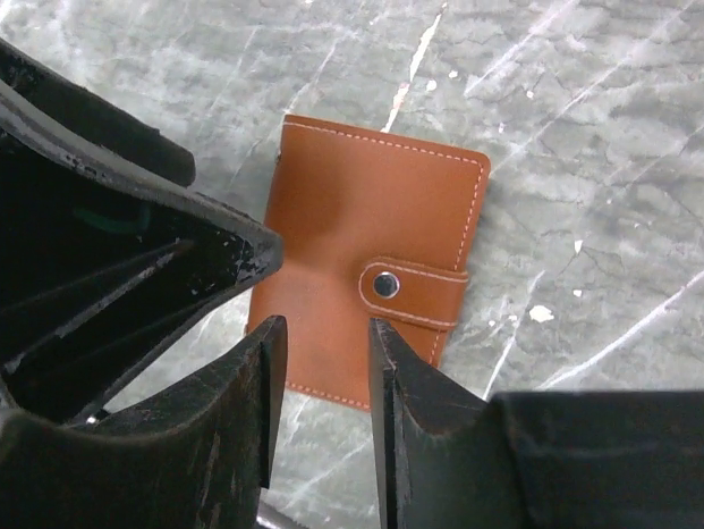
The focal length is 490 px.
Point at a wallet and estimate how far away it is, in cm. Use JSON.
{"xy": [374, 201], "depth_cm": 17.9}
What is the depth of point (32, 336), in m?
0.100
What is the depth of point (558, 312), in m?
0.187
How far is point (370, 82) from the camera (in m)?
0.191
